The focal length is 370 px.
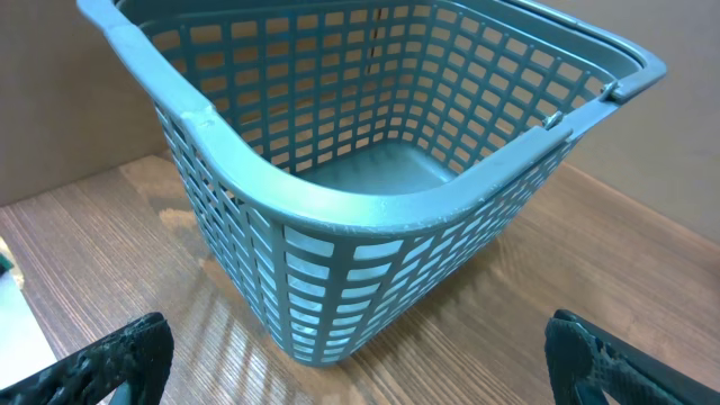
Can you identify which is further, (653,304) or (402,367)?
(653,304)

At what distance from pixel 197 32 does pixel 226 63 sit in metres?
0.04

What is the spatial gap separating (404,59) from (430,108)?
8.6cm

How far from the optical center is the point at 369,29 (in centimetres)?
44.3

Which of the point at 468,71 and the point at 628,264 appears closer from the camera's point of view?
the point at 468,71

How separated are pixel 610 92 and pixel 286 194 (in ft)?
0.82

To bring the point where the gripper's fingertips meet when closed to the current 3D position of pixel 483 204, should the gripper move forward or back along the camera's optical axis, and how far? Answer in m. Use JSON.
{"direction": "forward", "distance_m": 0.050}

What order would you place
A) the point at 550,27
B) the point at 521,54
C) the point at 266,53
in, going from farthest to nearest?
the point at 521,54
the point at 550,27
the point at 266,53

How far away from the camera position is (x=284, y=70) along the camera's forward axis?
0.39 meters

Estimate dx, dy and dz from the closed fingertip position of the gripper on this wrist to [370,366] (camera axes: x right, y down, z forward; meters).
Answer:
(0.011, 0.133, 0.278)

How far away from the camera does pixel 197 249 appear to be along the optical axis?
0.44 meters

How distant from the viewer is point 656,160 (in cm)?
62.5

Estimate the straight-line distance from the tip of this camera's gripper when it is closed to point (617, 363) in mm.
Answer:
57

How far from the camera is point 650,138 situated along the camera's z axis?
24.31 inches

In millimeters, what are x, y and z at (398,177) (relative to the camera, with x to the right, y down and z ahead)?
(58, -40, 557)

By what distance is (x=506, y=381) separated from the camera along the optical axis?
0.38m

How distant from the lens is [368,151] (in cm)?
57.8

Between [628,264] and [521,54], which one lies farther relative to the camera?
[628,264]

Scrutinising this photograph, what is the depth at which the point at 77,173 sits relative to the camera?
18.83 inches

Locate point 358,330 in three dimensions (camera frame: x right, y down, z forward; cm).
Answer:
(-0.2, 9.5, 27.2)

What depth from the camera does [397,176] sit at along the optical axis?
560 mm

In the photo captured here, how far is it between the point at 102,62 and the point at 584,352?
1.738 ft

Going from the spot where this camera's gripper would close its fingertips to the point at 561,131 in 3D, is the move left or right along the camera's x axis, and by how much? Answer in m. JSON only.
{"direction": "right", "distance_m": 0.108}

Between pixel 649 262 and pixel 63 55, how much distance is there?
2.699 ft

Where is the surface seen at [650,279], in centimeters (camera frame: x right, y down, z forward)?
(42.4, 11.2, 52.8)

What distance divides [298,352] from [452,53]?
1.400ft

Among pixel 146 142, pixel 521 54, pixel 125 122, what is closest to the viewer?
pixel 521 54
